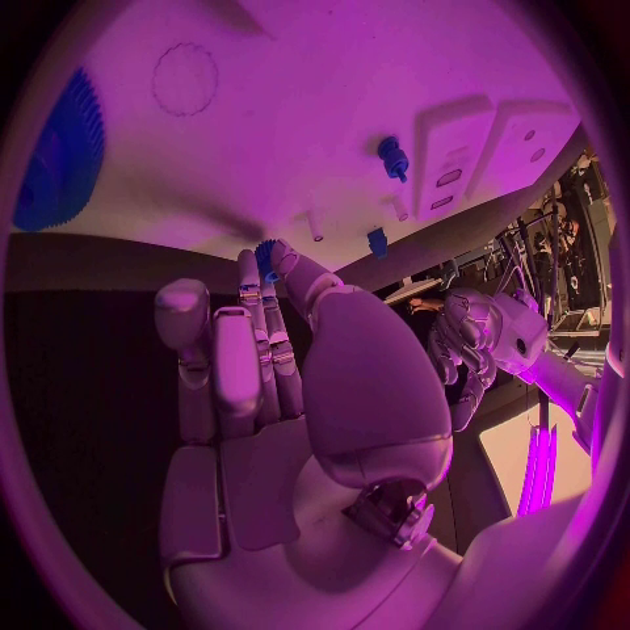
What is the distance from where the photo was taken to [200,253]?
5.01 inches

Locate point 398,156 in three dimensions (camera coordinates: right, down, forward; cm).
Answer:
(4.8, -6.8, 7.4)

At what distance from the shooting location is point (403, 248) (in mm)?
265

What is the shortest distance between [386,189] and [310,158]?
0.233 ft

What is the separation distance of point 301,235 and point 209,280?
0.112 m

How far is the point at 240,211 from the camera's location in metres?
0.100

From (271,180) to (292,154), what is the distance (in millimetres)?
18

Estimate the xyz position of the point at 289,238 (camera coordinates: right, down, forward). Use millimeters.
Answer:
(-18, -54, 149)

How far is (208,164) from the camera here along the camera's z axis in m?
0.063

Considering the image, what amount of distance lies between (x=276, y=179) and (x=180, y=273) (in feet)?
0.404

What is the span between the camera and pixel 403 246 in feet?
0.830

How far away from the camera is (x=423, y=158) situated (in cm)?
8.2

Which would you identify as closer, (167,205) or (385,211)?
(167,205)

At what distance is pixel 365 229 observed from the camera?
171mm

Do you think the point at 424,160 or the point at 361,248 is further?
the point at 361,248

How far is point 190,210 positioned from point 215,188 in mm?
20

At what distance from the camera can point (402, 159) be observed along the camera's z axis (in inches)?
2.90

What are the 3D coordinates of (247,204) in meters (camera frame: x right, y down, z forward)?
(-0.038, -0.055, 0.096)

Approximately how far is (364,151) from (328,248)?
11.2 cm

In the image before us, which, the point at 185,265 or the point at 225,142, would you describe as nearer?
the point at 225,142

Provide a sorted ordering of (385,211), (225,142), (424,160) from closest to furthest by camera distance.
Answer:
(225,142), (424,160), (385,211)

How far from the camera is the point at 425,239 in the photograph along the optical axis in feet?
0.814

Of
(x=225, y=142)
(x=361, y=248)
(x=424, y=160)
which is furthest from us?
(x=361, y=248)
